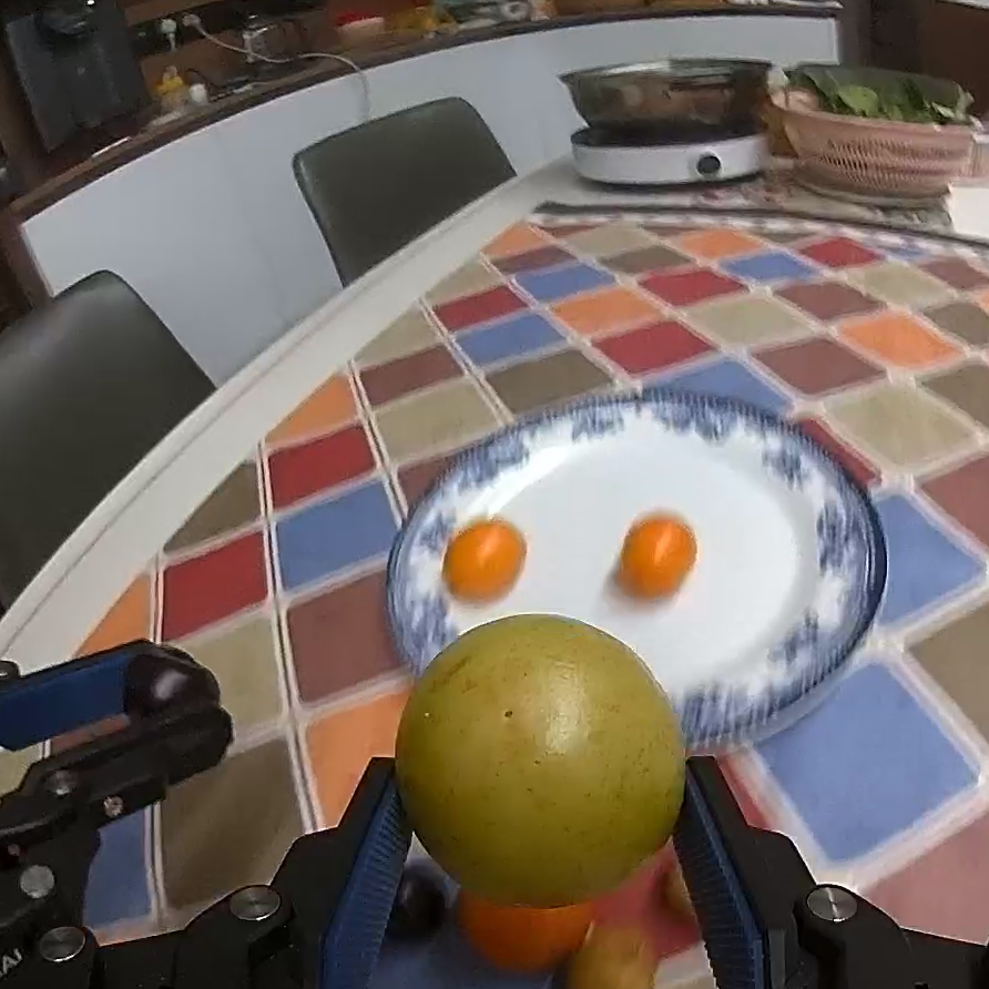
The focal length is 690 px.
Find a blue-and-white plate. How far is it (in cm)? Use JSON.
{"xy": [781, 593], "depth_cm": 26.6}
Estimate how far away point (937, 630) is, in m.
0.243
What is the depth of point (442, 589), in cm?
29.4
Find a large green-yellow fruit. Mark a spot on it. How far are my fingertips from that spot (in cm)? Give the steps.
Where the fingertips would meet: pixel (547, 778), depth ≈ 12.9 cm
Large green-yellow fruit: pixel (540, 748), depth ≈ 9.6 cm
Forward = object depth - fingertip depth = 9.6 - 12.9 = -3.3 cm
Right of the fingertips ≈ -0.1 cm
Down from the fingertips ≈ -1.4 cm
Distance = √(forward² + right² + down²) = √((-3.3)² + (-0.1)² + (-1.4)²) = 3.6 cm
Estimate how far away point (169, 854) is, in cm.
23.4
